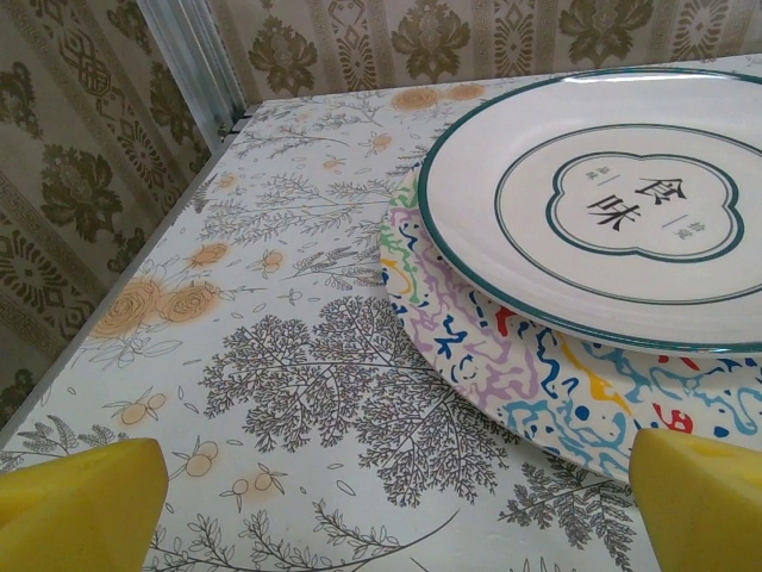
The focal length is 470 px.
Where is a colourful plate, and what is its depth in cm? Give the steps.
Position in the image: (536, 381)
Endpoints: (379, 255), (730, 442)
Span in the image = sqrt((730 - 379)^2 + (442 - 255)^2) = 398 px
Real span: about 14.7 cm
Depth = focal length * real span / span in the image = 470 * 14.7 / 398 = 17.4 cm
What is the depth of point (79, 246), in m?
0.334
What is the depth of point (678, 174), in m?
0.225
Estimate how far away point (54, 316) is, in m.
0.316
